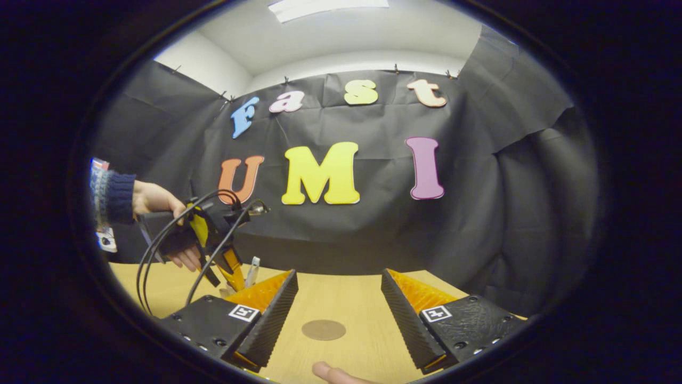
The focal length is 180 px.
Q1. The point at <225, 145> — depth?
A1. 942 millimetres, roughly.

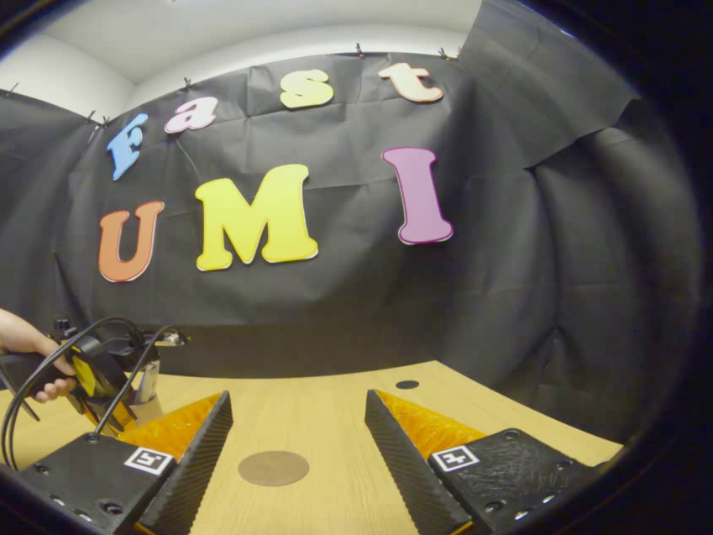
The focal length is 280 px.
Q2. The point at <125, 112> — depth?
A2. 787 millimetres, roughly.

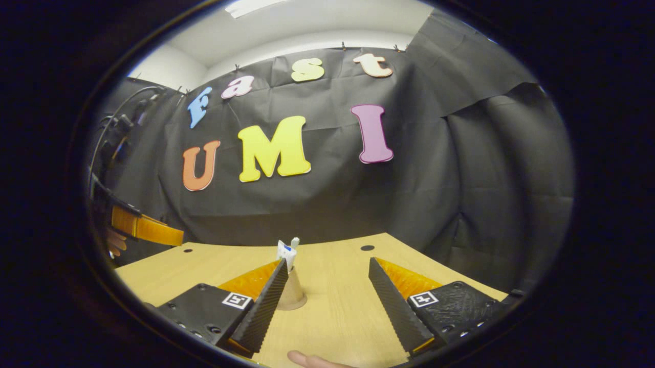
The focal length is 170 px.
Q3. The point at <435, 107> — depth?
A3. 592 millimetres, roughly.

